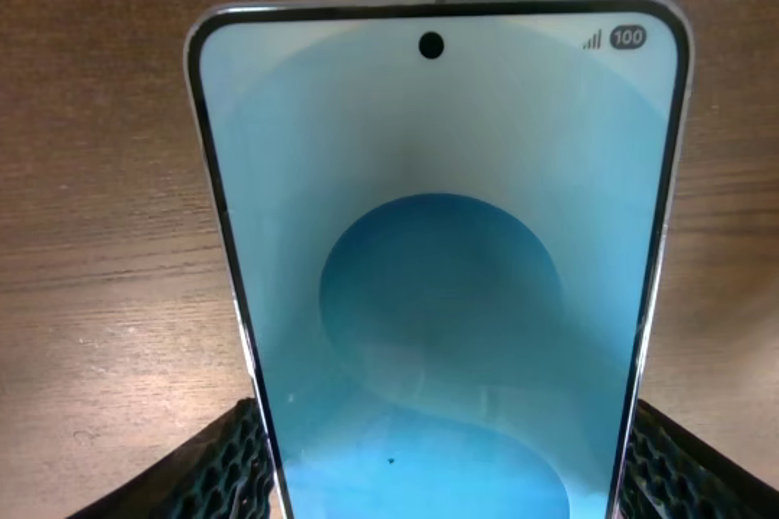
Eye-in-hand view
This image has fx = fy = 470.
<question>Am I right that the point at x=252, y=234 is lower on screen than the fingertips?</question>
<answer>no</answer>
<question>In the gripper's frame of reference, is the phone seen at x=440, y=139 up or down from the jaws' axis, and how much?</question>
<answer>up 0.058 m</answer>
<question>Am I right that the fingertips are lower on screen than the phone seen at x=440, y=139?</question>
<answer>yes</answer>
